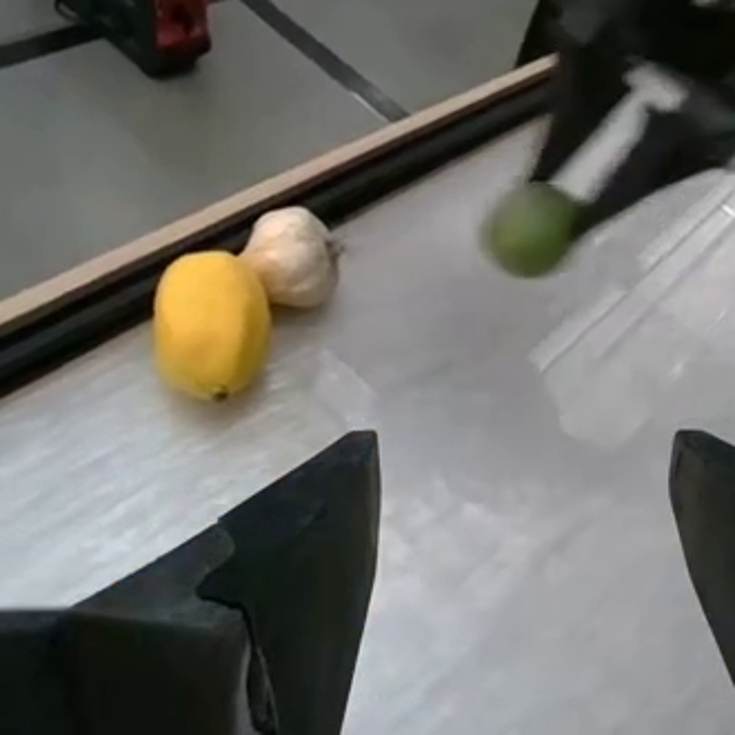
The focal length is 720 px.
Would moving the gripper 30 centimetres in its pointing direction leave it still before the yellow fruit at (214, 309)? nope
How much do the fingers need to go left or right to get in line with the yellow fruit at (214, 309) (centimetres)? Estimate: 11.0 centimetres to the left.
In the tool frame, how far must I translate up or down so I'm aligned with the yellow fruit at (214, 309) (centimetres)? You'd move 3.1 centimetres down.
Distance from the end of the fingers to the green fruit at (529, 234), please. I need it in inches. Roughly 8.3 inches.
